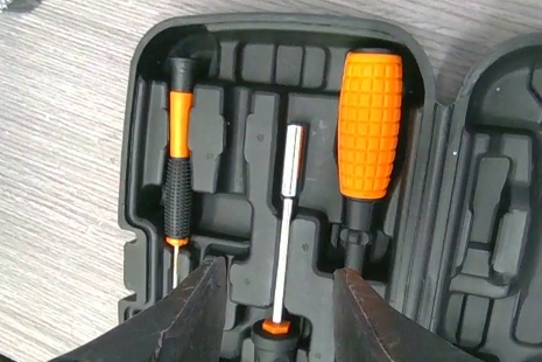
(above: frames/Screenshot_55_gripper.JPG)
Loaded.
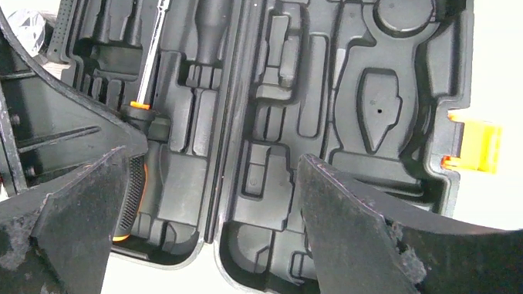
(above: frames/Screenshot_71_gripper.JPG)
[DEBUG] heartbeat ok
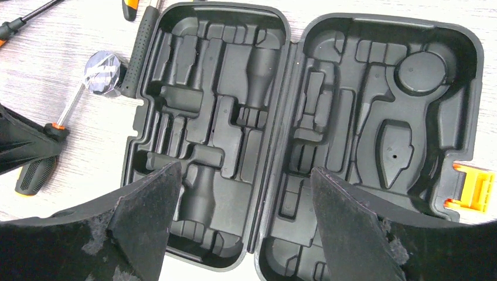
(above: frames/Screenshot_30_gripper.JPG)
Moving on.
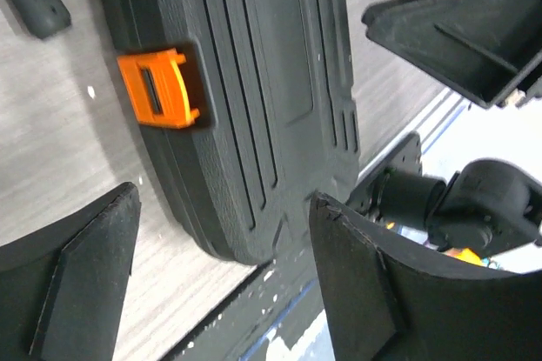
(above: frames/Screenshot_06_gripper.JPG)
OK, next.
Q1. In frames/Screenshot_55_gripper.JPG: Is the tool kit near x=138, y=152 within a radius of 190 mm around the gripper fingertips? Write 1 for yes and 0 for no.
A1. 1

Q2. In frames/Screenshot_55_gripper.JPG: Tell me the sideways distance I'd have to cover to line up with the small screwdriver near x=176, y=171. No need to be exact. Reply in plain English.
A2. Roughly 53 mm to the left for the small screwdriver near x=176, y=171.

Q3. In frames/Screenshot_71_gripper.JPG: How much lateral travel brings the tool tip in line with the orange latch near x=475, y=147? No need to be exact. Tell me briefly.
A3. 181 mm to the right, roughly.

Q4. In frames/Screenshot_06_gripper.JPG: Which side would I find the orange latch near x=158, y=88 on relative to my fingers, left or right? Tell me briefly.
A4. Left, that's it.

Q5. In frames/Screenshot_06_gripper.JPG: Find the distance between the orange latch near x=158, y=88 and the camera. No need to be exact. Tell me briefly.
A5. Looks like 182 mm.

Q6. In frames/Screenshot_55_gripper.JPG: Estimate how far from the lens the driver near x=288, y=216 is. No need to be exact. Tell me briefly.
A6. Somewhere near 243 mm.

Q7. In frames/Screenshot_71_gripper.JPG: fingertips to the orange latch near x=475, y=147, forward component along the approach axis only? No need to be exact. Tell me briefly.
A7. That'd be 49 mm.

